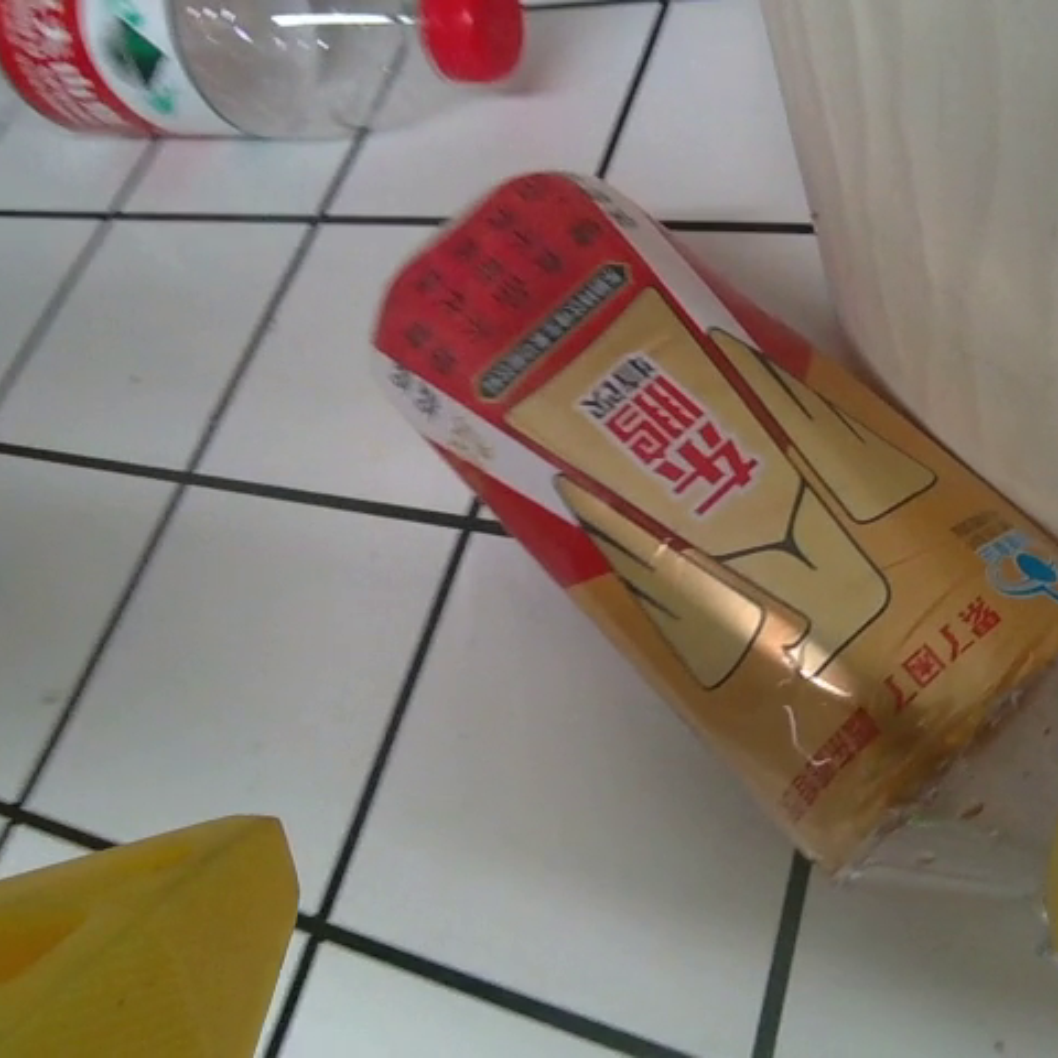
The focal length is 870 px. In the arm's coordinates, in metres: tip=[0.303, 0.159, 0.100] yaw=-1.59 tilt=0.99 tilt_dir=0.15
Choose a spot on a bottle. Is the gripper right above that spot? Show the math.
Bottle: at (124, 67)
Going straight down, the gripper lands at: (786, 925)
Gap right in the image ~ -0.186 m
Gap up in the image ~ 0.260 m
Image right, in the arm's axes = (cos(yaw), sin(yaw)) = (cos(-1.59), sin(-1.59)) = (-0.019, -1.000)
Image up, in the arm's axes = (-sin(yaw), cos(yaw)) = (1.000, -0.019)
Move = gap right * image right + gap up * image up = -0.186 * (-0.019, -1.000) + 0.260 * (1.000, -0.019) = (0.264, 0.181) m
New position = tip + move = (0.303, 0.159) + (0.264, 0.181) = (0.567, 0.340) m
Distance to move = sqrt(0.264**2 + 0.181**2) = 0.320 m
Lined up (within 0.02 m)? 0.320 >= 0.02, so no
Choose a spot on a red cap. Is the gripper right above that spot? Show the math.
Red cap: at (470, 34)
Going straight down, the gripper lands at: (786, 925)
Gap right in the image ~ -0.065 m
Gap up in the image ~ 0.239 m
Image right, in the arm's axes = (cos(yaw), sin(yaw)) = (cos(-1.59), sin(-1.59)) = (-0.019, -1.000)
Image up, in the arm's axes = (-sin(yaw), cos(yaw)) = (1.000, -0.019)
Move = gap right * image right + gap up * image up = -0.065 * (-0.019, -1.000) + 0.239 * (1.000, -0.019) = (0.240, 0.060) m
New position = tip + move = (0.303, 0.159) + (0.240, 0.060) = (0.543, 0.219) m
Distance to move = sqrt(0.240**2 + 0.060**2) = 0.247 m
Lined up (within 0.02 m)? 0.247 >= 0.02, so no
